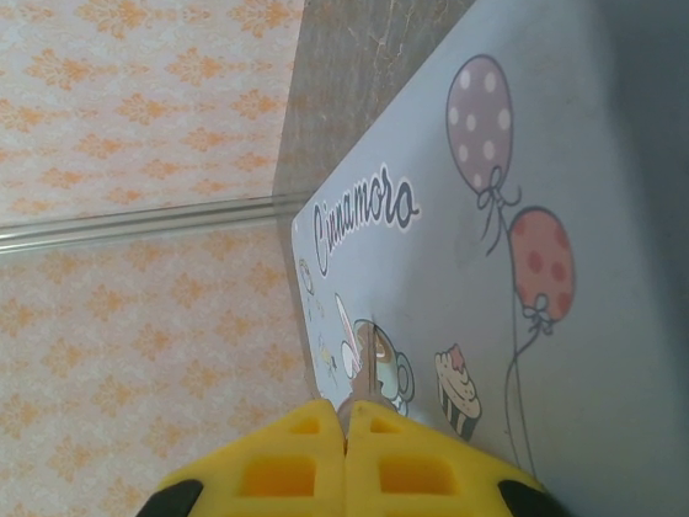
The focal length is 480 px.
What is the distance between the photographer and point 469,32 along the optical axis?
72 mm

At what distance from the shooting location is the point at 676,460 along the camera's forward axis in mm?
48

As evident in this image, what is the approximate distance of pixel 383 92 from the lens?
27.8cm

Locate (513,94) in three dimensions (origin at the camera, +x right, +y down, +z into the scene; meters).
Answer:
(0.023, -0.022, 0.064)

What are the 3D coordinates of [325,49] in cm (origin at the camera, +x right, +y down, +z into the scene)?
(-1.5, -16.5, 37.4)

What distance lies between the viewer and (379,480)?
0.216 feet

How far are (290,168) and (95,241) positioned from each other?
1.284ft

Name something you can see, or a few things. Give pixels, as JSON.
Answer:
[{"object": "key", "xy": [363, 367]}]

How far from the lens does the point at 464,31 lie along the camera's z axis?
7.4cm

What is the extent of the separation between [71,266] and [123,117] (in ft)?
1.082

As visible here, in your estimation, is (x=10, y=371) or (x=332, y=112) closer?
(x=332, y=112)

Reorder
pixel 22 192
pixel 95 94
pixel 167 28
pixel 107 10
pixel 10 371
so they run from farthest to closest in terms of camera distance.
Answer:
pixel 10 371, pixel 22 192, pixel 95 94, pixel 167 28, pixel 107 10

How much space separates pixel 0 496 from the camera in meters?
0.652

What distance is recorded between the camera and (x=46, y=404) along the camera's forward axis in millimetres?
694

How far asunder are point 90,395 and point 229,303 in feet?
0.783

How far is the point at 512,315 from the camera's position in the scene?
6.9 centimetres

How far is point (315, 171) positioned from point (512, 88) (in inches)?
16.18

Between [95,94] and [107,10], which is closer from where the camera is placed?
[107,10]
